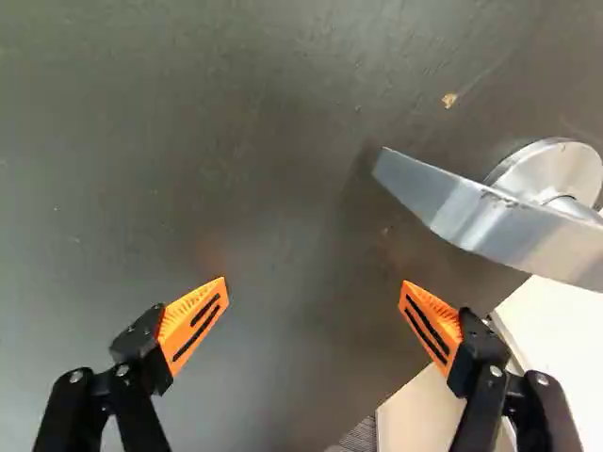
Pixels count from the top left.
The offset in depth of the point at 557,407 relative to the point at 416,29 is -3.5 cm.
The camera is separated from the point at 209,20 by 11.2 cm.
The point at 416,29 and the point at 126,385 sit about 22.4 cm from each other.
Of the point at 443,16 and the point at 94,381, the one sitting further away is the point at 443,16.
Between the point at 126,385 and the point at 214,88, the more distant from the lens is the point at 214,88.
